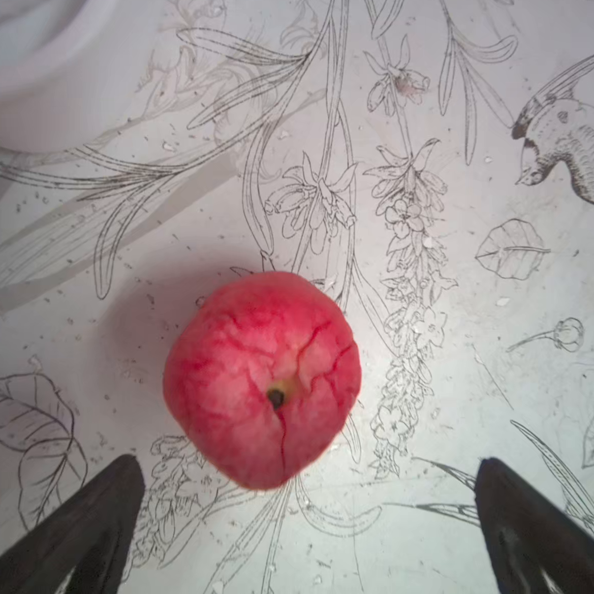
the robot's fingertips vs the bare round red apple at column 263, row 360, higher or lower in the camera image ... Lower.
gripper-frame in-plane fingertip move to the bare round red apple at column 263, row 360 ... 0.5 inches left, 1.0 inches up.
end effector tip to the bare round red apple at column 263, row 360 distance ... 1.3 inches.
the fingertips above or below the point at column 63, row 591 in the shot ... Above.
